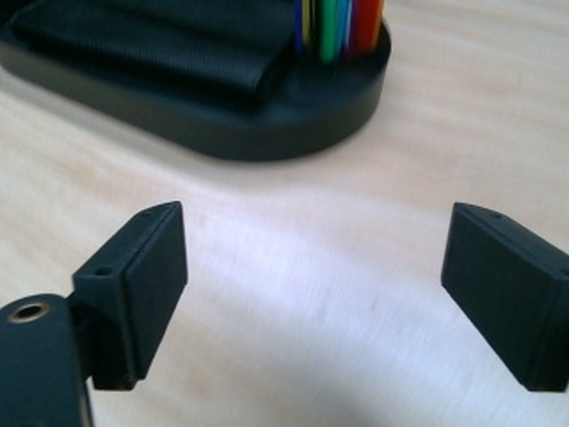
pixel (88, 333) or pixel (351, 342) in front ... pixel (88, 333)
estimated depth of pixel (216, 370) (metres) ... 0.145
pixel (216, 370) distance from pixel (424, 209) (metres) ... 0.120
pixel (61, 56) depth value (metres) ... 0.258
